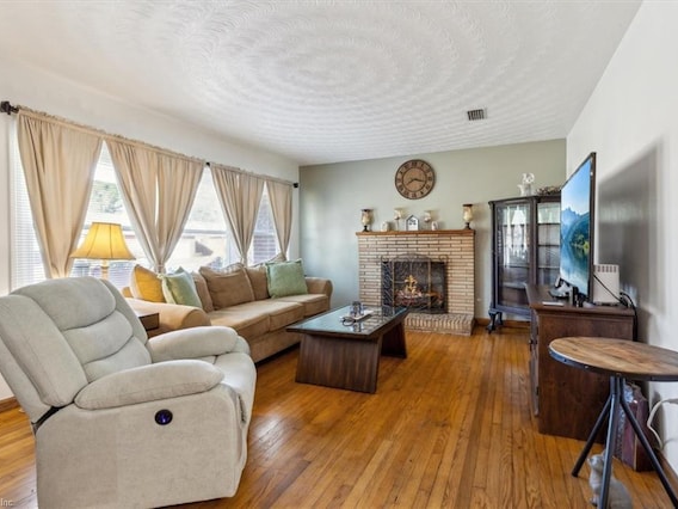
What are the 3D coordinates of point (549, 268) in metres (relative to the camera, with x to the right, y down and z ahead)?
(2.47, 0.16, 4.14)

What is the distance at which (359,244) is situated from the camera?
18.3 ft

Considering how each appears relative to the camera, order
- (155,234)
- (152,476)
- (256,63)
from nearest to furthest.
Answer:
(152,476) < (256,63) < (155,234)

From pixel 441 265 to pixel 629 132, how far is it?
9.98 feet

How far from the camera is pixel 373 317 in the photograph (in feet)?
10.9

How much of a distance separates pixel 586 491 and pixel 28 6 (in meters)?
3.78

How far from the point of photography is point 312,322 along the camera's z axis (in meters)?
3.23

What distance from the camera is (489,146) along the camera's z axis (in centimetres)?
485

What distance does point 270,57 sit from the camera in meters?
2.56

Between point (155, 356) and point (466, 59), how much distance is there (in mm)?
2831

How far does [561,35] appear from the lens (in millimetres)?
2261

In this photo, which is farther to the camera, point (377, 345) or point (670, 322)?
point (377, 345)

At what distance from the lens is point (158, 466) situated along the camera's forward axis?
151 centimetres

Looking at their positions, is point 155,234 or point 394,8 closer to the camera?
point 394,8

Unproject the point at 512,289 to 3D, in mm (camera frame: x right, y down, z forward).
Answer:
(2181, 442, 4442)

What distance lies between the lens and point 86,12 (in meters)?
2.10

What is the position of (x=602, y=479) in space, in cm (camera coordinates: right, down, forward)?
(104, 89, 139)

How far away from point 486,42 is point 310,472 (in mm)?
2765

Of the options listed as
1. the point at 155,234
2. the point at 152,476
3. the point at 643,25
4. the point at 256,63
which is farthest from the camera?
the point at 155,234

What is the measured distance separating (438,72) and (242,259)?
3287 millimetres

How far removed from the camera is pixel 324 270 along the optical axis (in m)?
6.04

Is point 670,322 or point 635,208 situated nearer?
point 670,322

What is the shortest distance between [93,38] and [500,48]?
2643mm
